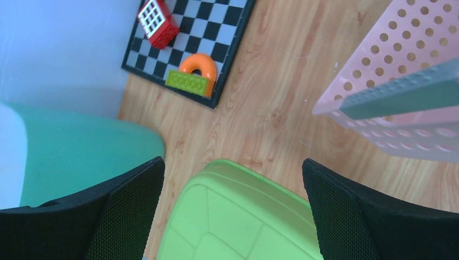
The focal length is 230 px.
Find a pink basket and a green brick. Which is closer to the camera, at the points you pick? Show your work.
Pink basket: pixel (410, 43), depth ≈ 21.9 cm
Green brick: pixel (191, 83), depth ≈ 44.5 cm
Compare the depths: 21.9 < 44.5
Closer: pink basket
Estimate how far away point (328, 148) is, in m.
0.361
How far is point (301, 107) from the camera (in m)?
0.384
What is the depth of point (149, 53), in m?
0.546
